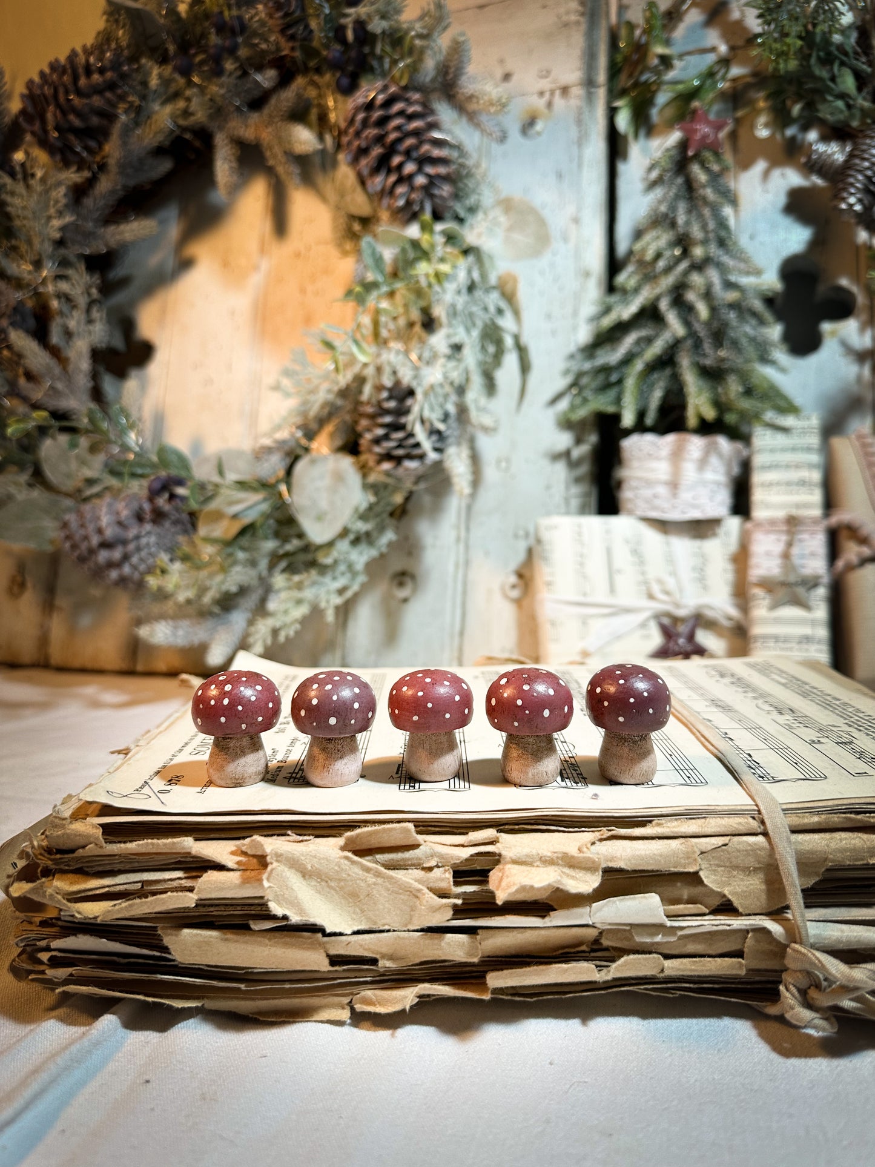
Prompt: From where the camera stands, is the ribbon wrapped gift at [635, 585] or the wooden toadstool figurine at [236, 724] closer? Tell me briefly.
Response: The nearer one is the wooden toadstool figurine.

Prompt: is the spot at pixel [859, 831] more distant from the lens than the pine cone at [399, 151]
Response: No.

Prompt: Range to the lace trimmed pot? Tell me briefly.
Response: 58.3 cm or so.

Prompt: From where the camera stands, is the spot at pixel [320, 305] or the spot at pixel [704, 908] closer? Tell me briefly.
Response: The spot at pixel [704, 908] sits closer.

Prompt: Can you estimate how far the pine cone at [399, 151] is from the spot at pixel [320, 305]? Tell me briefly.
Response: Close to 14.3 cm.

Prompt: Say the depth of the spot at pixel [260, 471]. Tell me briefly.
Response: The camera is 59.8 cm from the spot at pixel [260, 471].

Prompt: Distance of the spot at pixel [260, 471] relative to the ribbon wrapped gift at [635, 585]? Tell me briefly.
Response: Close to 27.2 cm.

